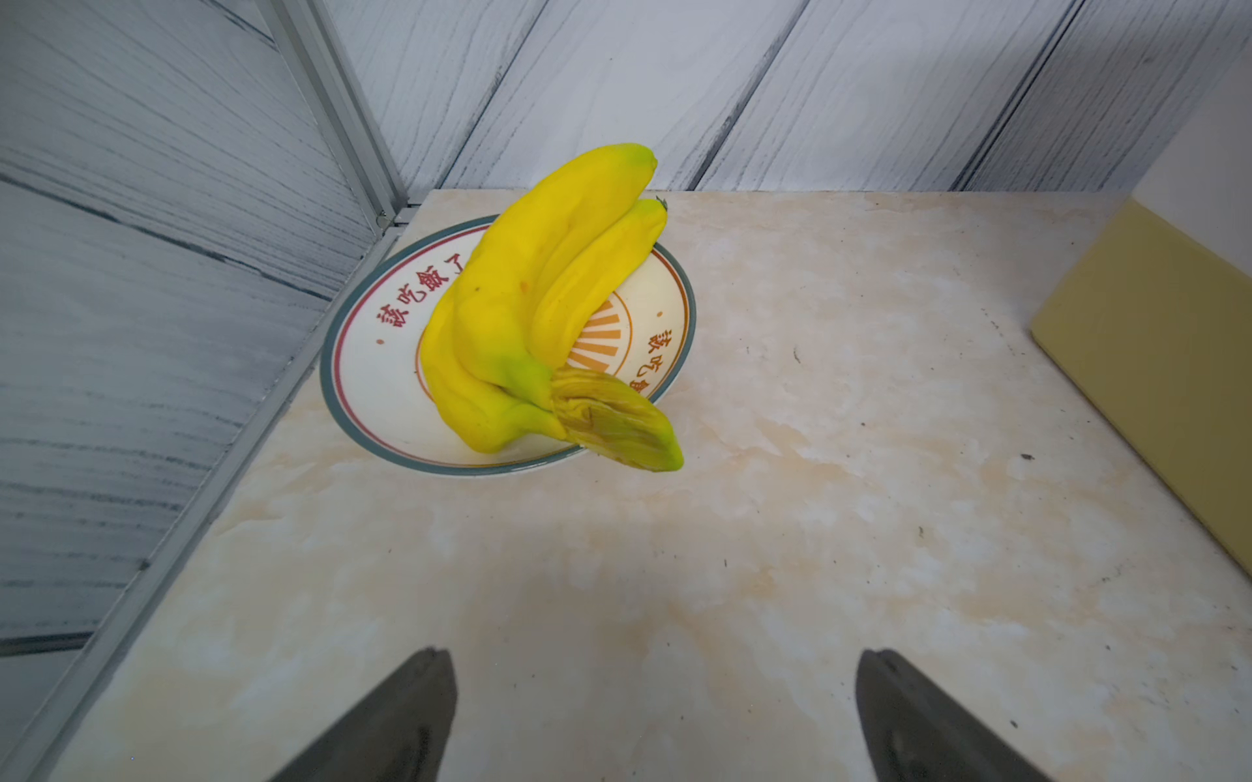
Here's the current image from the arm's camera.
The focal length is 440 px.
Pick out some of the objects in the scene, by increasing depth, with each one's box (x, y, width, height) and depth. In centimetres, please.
- yellow banana bunch: [420, 144, 263, 327]; 17.3 cm
- white plate: [320, 216, 375, 260]; 22.6 cm

